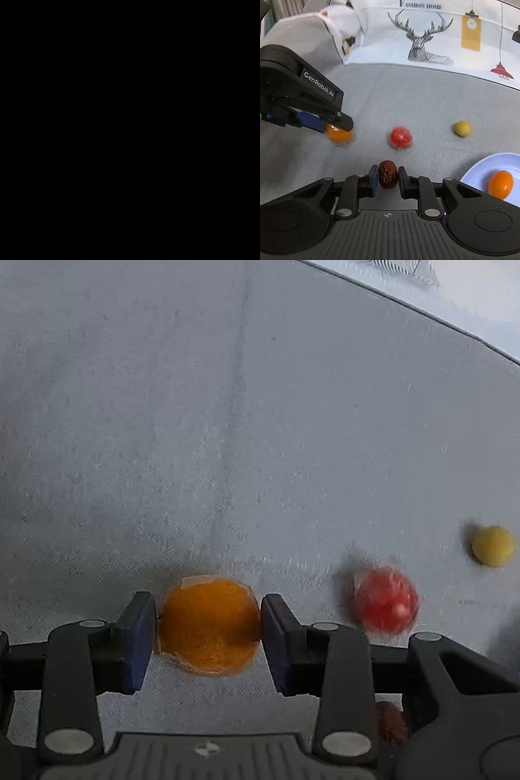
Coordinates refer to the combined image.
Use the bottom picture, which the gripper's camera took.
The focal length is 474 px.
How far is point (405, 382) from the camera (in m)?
0.282
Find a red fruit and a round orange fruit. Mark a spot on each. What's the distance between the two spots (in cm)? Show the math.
Red fruit: pixel (386, 598), depth ≈ 19.8 cm
Round orange fruit: pixel (207, 626), depth ≈ 14.2 cm
Offset across the image ≈ 8.0 cm
Depth offset = 19.8 - 14.2 = 5.6 cm
Straight-line distance = √(offset across the image² + depth offset²) = √(8.0² + 5.6²) = 9.8 cm
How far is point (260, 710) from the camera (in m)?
0.187
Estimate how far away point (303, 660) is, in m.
0.098
